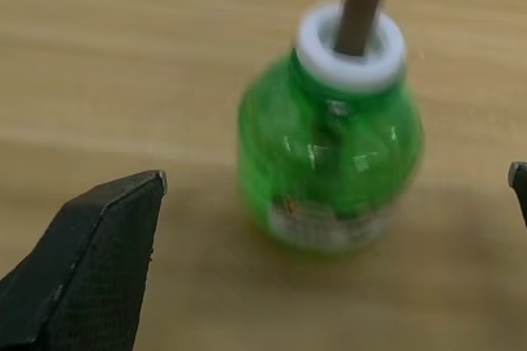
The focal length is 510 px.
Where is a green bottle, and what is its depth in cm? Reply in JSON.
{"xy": [332, 152], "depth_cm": 10.1}
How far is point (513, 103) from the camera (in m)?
0.156
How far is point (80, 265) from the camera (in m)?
0.065
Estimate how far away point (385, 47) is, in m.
0.095
